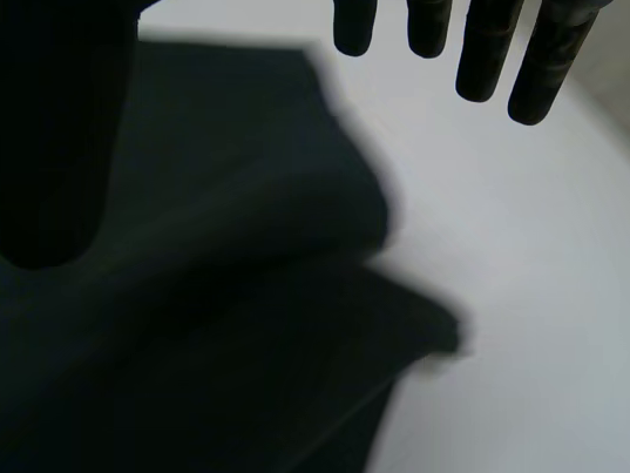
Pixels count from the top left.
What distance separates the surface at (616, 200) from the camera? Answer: 0.523m
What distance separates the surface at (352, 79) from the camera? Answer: 0.454m
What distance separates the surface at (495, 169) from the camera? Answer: 0.464m
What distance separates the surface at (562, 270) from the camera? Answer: 0.426m
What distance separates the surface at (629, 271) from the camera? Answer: 0.461m
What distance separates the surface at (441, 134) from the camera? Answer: 0.462m
